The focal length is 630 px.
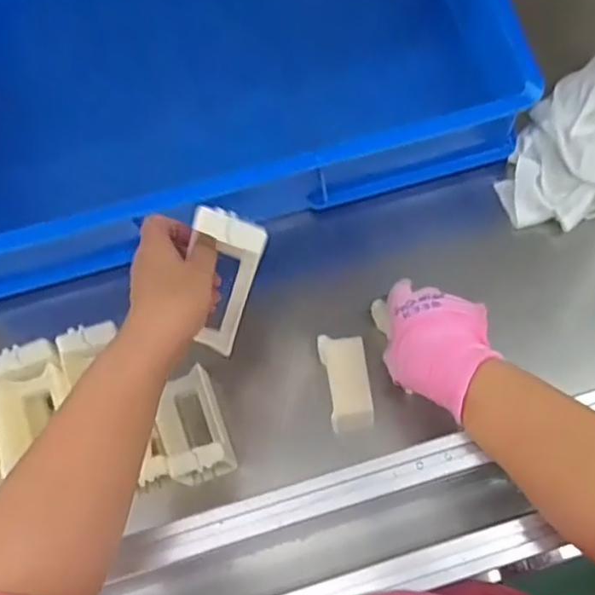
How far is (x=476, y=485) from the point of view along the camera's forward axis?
0.540m

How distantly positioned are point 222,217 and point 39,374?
0.236 metres

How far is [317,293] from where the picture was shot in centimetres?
72.4

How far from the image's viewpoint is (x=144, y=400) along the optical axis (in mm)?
431

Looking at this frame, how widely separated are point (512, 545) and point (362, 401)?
0.645 ft

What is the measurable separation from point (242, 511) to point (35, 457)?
0.141 m

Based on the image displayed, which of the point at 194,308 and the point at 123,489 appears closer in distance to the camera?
the point at 123,489

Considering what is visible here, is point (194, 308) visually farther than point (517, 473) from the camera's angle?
Yes

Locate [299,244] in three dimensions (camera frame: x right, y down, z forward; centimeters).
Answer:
(0.7, -4.8, 70.6)

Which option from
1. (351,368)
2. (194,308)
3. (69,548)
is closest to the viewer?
(69,548)

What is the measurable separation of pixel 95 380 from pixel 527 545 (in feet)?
1.035

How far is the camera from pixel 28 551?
36.1 cm

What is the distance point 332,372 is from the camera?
1.864 ft

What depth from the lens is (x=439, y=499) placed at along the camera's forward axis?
537mm

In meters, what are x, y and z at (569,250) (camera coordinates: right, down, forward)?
(0.386, -0.061, 0.874)

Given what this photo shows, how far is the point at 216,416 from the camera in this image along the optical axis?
59.4 cm

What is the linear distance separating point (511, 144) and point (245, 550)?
48.4 cm

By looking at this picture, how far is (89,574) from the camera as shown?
38.4 cm

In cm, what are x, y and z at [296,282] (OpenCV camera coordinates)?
(0.3, -0.8, 71.7)

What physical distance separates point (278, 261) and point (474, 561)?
1.300ft

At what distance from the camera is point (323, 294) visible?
726mm

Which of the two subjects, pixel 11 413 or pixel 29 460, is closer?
pixel 29 460

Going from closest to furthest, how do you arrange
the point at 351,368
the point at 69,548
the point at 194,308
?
the point at 69,548, the point at 194,308, the point at 351,368
